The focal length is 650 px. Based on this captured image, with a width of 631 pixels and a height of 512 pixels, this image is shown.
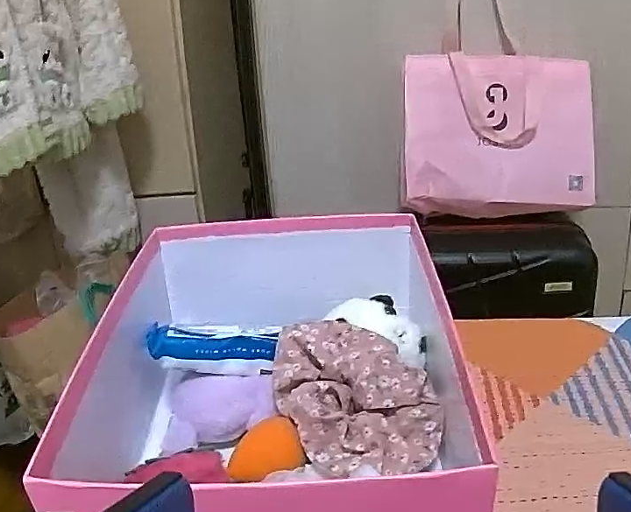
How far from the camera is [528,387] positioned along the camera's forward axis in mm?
458

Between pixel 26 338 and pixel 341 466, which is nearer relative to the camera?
pixel 341 466

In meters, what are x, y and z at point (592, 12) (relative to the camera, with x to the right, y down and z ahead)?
(0.468, -0.439, 1.019)

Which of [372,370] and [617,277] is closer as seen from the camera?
[372,370]

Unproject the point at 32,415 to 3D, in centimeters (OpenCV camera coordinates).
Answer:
(-52.7, 27.8, 110.3)

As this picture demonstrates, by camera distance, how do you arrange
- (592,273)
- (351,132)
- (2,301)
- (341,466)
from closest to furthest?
(341,466)
(592,273)
(351,132)
(2,301)

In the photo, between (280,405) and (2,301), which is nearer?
(280,405)

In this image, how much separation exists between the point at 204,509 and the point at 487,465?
11.5 centimetres

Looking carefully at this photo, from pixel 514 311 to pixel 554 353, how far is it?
521 millimetres

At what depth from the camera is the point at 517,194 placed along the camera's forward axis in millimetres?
999

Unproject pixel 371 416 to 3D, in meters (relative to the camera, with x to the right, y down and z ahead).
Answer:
(0.031, 0.091, 0.365)

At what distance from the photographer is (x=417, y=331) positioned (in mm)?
436

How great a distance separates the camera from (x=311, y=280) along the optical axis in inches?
20.06

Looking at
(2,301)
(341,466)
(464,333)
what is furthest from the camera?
(2,301)

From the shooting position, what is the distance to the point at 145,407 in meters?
0.428

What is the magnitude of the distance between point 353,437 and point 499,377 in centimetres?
16.0

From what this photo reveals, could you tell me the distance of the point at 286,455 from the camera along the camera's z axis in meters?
0.369

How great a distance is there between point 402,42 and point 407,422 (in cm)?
84.4

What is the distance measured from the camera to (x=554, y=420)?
41.9cm

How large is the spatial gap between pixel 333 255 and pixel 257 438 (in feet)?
0.566

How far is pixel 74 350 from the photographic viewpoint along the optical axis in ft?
3.520

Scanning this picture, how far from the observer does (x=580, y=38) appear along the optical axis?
1038mm

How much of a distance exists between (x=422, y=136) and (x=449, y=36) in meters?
0.197
